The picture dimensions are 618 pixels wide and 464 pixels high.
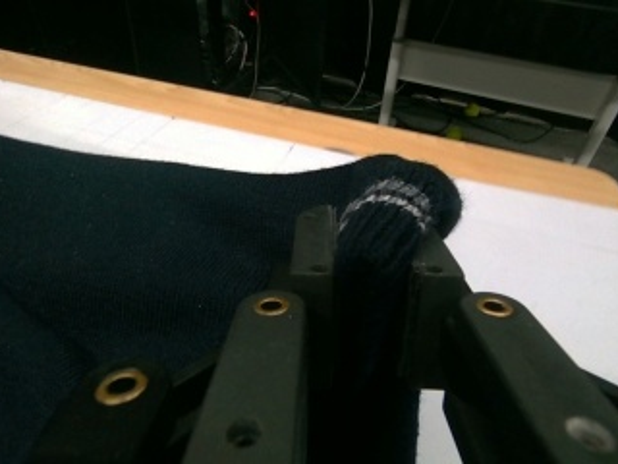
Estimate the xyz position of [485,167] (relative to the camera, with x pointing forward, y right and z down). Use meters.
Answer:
(0.378, 0.162, -0.059)

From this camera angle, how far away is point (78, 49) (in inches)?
53.50

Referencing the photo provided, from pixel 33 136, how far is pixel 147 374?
0.374 meters

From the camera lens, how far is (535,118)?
1831 mm

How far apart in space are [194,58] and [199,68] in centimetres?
4.3

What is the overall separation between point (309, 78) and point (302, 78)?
5.7 centimetres

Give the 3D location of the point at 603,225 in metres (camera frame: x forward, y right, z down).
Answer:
(0.293, 0.213, -0.005)

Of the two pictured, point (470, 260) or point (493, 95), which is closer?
point (470, 260)

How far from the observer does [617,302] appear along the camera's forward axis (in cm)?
24.2

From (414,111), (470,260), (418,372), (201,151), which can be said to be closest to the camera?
(418,372)

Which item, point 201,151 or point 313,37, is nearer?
point 201,151

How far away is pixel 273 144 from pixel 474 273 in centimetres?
19.8

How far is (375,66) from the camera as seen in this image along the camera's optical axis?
1.678 metres

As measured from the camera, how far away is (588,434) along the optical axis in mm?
46

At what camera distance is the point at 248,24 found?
1.878m

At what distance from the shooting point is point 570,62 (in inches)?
56.30

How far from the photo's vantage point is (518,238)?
28.2 centimetres
